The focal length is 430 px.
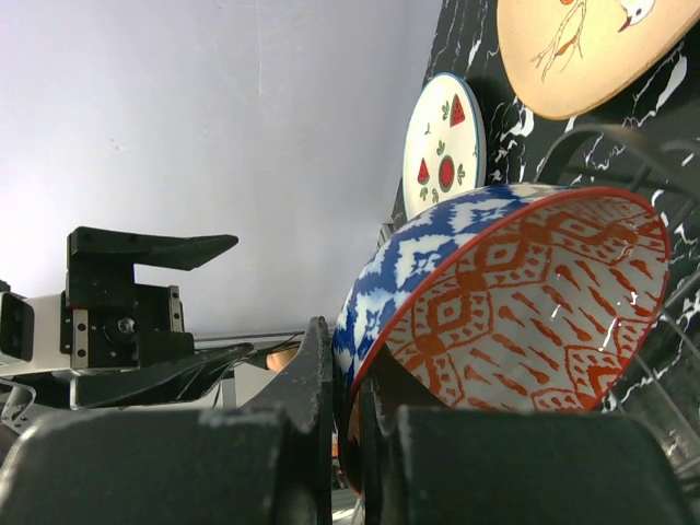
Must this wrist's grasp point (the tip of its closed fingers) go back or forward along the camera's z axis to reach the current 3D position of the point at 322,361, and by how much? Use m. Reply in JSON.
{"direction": "back", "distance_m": 0.051}

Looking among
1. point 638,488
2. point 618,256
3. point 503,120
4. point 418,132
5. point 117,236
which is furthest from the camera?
point 418,132

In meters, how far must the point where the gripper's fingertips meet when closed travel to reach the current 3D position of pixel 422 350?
0.038

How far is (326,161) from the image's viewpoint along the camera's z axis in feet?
2.153

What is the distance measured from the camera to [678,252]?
229mm

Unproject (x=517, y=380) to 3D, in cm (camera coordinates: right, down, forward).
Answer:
(6.5, 4.5, 17.0)

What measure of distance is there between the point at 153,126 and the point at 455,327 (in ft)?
1.804

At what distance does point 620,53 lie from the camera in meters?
0.246

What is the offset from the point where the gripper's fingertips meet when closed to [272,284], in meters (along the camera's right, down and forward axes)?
(-0.156, 0.015, 0.681)

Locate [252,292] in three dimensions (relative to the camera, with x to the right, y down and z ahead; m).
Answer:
(-0.199, 0.049, 0.835)

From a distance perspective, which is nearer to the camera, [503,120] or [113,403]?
[113,403]

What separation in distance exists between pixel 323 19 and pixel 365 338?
0.525 metres

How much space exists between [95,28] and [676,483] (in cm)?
62.0

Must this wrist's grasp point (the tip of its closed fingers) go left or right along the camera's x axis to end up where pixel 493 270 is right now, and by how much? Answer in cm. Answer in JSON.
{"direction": "right", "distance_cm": 5.4}

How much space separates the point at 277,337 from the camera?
0.924 meters

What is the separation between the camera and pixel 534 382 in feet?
0.550

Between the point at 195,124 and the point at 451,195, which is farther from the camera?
the point at 195,124

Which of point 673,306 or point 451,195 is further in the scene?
point 451,195

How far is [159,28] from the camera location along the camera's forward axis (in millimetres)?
491

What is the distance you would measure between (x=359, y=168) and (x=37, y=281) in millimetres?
580

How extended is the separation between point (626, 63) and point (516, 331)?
177 mm

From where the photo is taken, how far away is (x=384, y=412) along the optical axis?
0.072 meters

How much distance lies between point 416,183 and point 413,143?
51mm

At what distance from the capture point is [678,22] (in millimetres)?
205

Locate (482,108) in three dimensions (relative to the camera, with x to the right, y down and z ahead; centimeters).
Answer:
(12.7, -15.7, 42.1)

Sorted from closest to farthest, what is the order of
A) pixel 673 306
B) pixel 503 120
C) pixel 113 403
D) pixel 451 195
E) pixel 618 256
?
pixel 618 256 → pixel 673 306 → pixel 113 403 → pixel 503 120 → pixel 451 195

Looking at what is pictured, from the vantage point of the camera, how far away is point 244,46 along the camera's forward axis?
52.1cm
